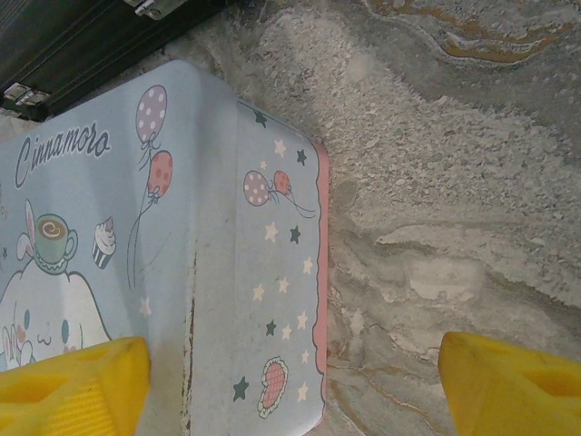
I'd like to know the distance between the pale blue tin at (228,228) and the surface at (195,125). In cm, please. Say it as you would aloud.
three centimetres
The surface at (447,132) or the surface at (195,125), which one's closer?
the surface at (195,125)
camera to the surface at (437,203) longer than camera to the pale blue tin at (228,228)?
yes
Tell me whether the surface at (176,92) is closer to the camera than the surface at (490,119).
yes
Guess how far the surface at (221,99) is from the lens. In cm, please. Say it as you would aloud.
ten centimetres
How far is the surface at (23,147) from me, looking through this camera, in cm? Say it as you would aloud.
fifteen centimetres
